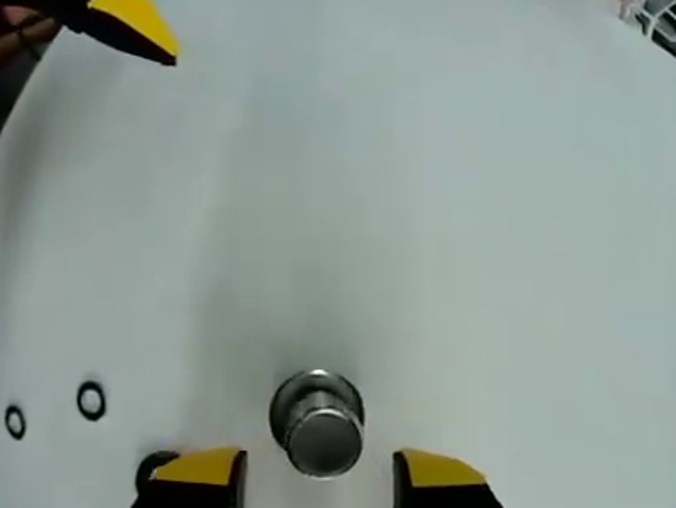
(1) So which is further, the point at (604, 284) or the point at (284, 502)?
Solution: the point at (604, 284)
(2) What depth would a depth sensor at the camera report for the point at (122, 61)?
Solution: 0.194 m
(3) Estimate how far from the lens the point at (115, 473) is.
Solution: 0.115 m
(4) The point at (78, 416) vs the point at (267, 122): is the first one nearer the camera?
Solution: yes
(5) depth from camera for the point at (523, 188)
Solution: 0.177 m
